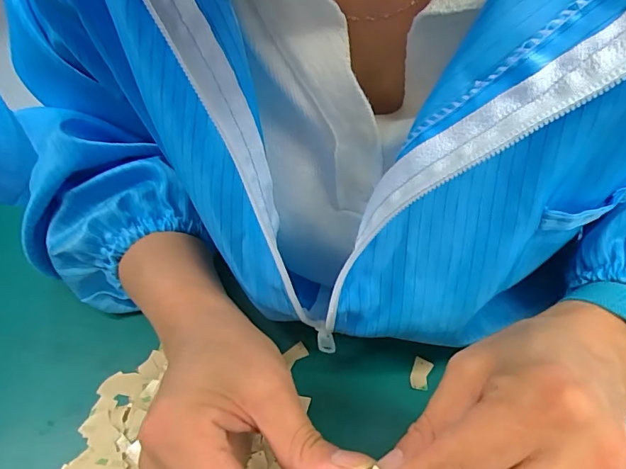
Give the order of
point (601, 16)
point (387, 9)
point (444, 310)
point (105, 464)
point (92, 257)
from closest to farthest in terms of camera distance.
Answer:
point (601, 16)
point (387, 9)
point (444, 310)
point (105, 464)
point (92, 257)

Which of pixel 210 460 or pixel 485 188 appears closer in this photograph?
pixel 210 460

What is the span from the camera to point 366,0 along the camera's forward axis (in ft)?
0.588

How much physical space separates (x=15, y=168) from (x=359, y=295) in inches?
21.98

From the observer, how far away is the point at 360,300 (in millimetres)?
208

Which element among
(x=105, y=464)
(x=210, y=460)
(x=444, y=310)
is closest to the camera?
(x=210, y=460)

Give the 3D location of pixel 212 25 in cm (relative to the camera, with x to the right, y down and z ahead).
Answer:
(-3.7, -7.7, 16.5)

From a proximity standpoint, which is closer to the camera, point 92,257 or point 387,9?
point 387,9

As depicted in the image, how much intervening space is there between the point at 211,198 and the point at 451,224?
0.116 m

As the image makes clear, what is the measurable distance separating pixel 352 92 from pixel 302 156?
0.048 meters

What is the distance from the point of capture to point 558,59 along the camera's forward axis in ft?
0.441

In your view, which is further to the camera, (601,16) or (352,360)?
(352,360)

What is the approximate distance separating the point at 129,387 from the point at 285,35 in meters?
0.228

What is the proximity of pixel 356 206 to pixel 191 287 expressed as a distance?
102 millimetres

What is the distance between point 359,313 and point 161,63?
147mm

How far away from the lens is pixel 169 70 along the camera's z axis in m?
0.201

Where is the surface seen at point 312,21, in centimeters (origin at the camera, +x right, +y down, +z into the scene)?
(0.0, -9.0, 18.8)

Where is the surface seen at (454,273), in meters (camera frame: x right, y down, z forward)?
(0.067, 0.019, 0.206)

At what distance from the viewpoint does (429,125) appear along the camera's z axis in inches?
6.09

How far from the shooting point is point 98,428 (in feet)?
0.868

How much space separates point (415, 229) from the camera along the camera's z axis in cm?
19.5

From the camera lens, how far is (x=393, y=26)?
0.184 meters

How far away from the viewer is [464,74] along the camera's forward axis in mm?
147
